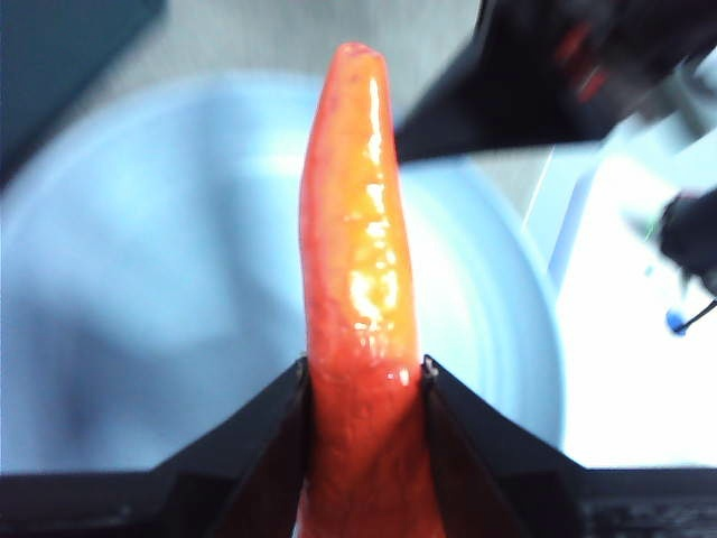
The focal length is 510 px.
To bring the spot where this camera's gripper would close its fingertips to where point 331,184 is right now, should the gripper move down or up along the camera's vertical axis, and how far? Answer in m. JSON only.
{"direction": "up", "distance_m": 0.047}

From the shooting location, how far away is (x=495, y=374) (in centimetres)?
27.8

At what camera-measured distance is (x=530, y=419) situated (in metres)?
0.268

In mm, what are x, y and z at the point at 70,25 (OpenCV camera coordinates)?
(-149, -123, 255)

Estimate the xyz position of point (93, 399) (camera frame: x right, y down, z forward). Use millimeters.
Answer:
(-110, 52, 206)

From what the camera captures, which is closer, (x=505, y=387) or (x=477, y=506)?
(x=477, y=506)

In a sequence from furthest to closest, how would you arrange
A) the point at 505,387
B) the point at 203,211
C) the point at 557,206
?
the point at 557,206 → the point at 505,387 → the point at 203,211

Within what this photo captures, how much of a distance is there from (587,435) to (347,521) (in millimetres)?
233

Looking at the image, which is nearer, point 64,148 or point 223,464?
point 223,464

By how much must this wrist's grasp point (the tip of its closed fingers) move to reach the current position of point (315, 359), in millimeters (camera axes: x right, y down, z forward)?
(-11, -7, -18)

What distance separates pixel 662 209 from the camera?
374 millimetres

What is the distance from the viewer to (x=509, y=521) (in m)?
0.073

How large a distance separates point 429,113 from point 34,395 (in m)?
0.181

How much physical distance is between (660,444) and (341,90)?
303 millimetres

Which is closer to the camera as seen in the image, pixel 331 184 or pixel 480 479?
pixel 480 479

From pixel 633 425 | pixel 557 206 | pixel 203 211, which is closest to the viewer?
pixel 203 211

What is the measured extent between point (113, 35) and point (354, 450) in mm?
258

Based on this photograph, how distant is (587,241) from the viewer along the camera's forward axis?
346mm

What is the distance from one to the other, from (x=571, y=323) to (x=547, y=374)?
0.051 m

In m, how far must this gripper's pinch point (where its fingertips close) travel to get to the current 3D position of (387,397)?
0.024

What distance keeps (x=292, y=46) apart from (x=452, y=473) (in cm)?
28.1

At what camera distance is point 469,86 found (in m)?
0.179

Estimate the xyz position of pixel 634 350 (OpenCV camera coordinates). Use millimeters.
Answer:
(171, 52, 327)

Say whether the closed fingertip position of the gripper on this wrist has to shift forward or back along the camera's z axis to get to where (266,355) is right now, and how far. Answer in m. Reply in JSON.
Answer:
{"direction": "forward", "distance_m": 0.108}

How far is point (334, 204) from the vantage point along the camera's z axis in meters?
0.117

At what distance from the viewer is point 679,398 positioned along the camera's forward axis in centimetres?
32.8

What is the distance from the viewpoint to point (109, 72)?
262 mm
